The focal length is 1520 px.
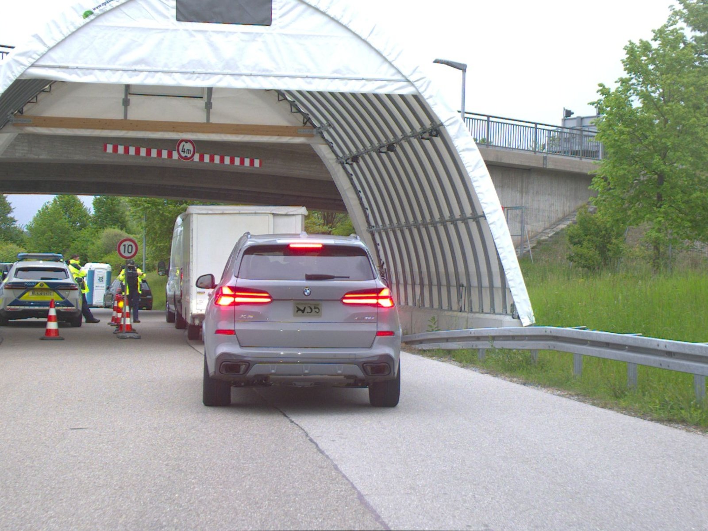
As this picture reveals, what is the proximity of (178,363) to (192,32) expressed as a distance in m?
6.43

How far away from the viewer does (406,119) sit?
2989 cm

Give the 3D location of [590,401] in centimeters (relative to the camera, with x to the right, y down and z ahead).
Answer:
(259, 148, 1664)

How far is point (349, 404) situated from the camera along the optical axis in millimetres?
15633

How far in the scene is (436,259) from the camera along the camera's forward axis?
3235 cm

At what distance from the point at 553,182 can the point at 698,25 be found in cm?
2046

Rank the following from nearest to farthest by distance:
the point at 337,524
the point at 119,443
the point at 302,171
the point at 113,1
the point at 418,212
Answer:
the point at 337,524
the point at 119,443
the point at 113,1
the point at 418,212
the point at 302,171

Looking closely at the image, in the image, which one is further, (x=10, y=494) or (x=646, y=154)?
(x=646, y=154)

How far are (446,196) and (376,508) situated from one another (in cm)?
2123

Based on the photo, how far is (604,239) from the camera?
45830mm

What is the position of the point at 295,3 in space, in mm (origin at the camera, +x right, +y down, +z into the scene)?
(-991, -4384, 25517)

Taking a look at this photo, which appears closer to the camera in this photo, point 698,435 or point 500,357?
point 698,435

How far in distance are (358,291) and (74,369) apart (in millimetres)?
6968

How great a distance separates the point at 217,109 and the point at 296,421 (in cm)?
2209

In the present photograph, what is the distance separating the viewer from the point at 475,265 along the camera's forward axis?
2949 centimetres

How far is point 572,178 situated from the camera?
57891 mm

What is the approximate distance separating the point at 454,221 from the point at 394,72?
4.70 meters

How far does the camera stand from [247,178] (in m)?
56.0

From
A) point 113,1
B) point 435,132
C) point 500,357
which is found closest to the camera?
point 500,357

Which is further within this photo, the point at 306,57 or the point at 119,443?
the point at 306,57

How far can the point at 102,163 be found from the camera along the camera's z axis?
2057 inches

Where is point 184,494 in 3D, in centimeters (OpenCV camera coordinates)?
(-107, 143, 954)

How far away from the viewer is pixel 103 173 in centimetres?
5223
